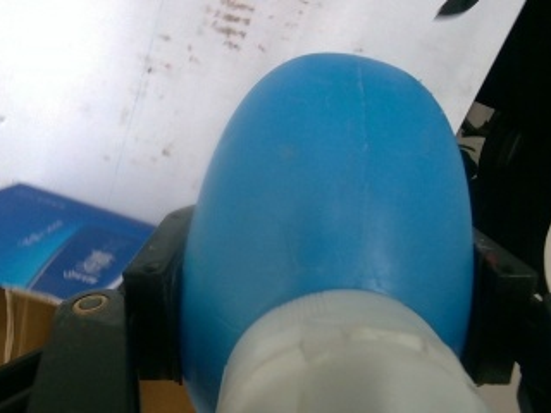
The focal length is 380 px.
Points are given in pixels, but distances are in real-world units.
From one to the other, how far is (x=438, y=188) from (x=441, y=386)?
43 mm

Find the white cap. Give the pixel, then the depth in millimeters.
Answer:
(353, 362), 49 millimeters

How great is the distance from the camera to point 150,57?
1.106 ft

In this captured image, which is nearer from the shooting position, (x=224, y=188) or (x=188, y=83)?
(x=224, y=188)

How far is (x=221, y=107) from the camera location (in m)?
0.352

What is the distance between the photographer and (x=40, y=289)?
0.750 ft

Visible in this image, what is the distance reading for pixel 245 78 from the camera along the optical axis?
34.6cm

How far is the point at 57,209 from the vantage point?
33.8cm

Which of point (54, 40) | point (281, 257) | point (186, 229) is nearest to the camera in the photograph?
point (281, 257)

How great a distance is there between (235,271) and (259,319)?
0.48 inches

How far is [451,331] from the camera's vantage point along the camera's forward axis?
7.4cm

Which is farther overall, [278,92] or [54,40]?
[54,40]

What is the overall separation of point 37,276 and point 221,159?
219mm

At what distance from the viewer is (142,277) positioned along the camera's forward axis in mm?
73

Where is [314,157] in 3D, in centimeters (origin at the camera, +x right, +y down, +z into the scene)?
(0.8, -1.0, 7.4)

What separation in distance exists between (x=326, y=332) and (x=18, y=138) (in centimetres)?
40.2

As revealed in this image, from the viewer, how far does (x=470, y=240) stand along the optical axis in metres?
0.083

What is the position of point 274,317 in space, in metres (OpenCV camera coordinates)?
(0.000, 0.018, 0.061)
